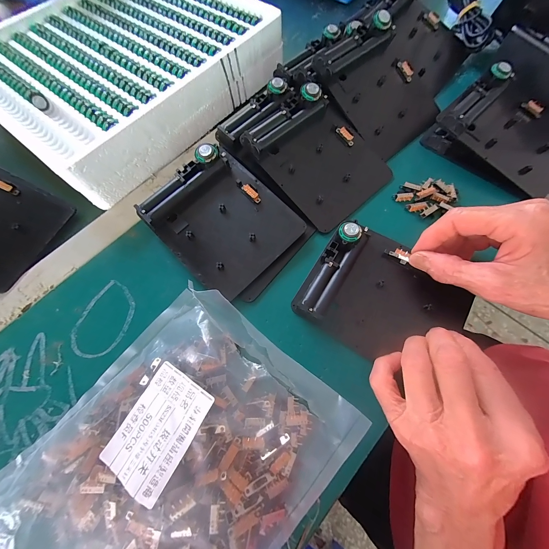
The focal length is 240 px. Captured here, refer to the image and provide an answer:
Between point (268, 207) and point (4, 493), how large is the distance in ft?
0.96

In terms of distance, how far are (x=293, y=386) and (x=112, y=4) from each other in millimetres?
541

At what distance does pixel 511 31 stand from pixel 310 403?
0.46m

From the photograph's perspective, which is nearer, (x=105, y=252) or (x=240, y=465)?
(x=240, y=465)

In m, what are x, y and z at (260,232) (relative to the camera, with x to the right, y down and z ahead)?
(-0.013, -0.041, 0.236)

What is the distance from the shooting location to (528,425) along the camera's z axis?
0.13 metres

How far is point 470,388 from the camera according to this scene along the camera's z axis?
0.14 meters

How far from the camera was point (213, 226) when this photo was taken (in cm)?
23.5

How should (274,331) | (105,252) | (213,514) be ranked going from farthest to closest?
(105,252), (274,331), (213,514)

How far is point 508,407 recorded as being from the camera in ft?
0.46

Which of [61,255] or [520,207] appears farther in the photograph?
[61,255]

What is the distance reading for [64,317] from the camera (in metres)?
0.22

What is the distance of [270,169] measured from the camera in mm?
245

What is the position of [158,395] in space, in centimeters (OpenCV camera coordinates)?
(-8.0, 8.4, 16.7)

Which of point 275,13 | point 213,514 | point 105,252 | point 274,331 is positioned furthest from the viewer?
point 275,13

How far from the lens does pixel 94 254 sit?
249 millimetres

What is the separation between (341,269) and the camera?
0.705ft

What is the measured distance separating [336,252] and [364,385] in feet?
0.37

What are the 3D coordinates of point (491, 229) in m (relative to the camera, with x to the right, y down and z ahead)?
(0.148, -0.031, 0.165)

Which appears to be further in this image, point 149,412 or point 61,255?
point 61,255

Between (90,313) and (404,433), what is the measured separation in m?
0.27

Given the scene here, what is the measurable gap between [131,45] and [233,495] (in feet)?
1.54

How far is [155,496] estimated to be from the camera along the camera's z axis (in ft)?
0.47
